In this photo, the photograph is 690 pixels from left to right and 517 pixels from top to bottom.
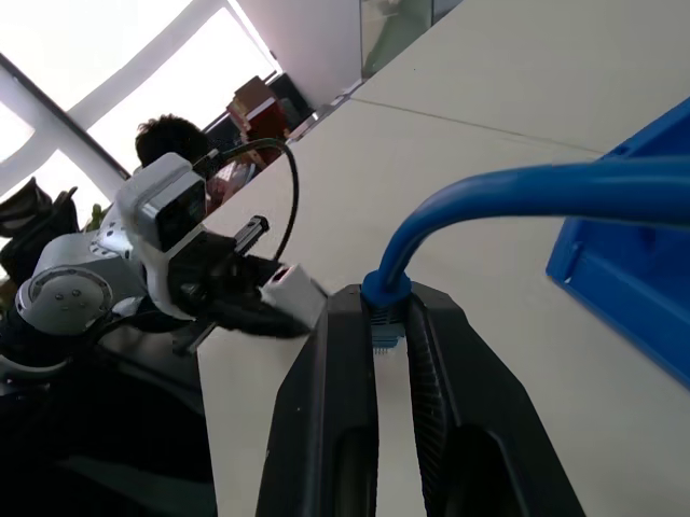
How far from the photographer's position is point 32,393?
0.343m

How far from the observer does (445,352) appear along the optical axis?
2.69 inches

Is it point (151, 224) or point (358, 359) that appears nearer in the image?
point (358, 359)

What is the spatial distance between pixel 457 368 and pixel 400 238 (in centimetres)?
2.4

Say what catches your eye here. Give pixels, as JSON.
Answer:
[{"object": "cable", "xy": [519, 189]}]

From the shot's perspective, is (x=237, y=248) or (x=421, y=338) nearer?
(x=421, y=338)

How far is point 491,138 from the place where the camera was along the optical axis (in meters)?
0.442

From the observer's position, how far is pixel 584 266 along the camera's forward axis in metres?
0.192

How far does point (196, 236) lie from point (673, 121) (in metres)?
0.265

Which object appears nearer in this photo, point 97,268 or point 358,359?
point 358,359

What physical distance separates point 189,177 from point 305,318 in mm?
106

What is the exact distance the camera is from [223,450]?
0.339 metres

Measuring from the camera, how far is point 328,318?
78 millimetres

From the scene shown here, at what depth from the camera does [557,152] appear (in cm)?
37.1

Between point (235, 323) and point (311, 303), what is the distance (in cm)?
4.9

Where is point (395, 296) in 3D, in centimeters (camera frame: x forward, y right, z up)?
(8.7, 1.1, -0.8)

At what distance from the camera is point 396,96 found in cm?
68.2

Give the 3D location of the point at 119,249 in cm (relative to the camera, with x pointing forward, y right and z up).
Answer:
(30.3, -15.8, 0.7)
